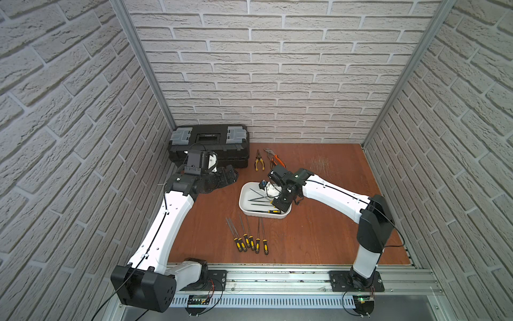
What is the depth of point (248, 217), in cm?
92.5
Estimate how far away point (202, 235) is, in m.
0.875
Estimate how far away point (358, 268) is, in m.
0.638
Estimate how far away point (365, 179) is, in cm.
106.9
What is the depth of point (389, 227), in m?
0.505
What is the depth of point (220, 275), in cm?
76.3
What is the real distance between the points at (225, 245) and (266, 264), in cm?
19.4
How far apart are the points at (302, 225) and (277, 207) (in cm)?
22.8
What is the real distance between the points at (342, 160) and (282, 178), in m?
0.639
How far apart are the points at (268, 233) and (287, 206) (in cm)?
20.7
